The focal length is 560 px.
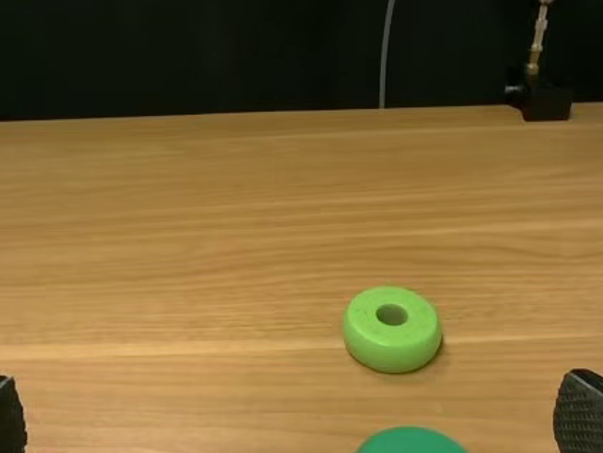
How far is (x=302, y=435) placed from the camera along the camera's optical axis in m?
0.264

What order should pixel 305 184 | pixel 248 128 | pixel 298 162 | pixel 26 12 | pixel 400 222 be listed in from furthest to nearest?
pixel 26 12 > pixel 248 128 > pixel 298 162 > pixel 305 184 > pixel 400 222

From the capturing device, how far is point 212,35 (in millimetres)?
677

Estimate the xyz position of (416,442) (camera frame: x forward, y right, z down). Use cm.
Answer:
(23.7, 4.7, 8.9)

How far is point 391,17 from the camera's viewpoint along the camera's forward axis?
669mm

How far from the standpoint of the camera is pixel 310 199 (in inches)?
17.64

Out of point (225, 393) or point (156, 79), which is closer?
point (225, 393)

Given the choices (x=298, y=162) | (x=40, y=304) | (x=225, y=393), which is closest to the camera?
(x=225, y=393)

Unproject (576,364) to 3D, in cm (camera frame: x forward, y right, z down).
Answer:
(29.9, 14.3, 7.2)

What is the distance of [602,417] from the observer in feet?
0.241

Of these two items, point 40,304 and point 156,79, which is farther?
point 156,79

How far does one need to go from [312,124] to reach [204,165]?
13.5 cm

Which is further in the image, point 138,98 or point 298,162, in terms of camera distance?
point 138,98

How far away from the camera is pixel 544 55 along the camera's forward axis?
70.1 cm

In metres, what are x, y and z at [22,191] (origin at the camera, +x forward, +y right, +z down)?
(0.466, -0.238, -0.030)

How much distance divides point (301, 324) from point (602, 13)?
23.45 inches

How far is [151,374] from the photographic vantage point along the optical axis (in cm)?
29.5

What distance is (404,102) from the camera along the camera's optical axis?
722mm

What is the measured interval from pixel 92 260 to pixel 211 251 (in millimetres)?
82

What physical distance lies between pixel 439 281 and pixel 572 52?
0.494 m

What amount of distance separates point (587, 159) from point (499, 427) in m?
0.322

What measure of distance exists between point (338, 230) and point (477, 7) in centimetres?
40.5

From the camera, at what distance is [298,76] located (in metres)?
0.708
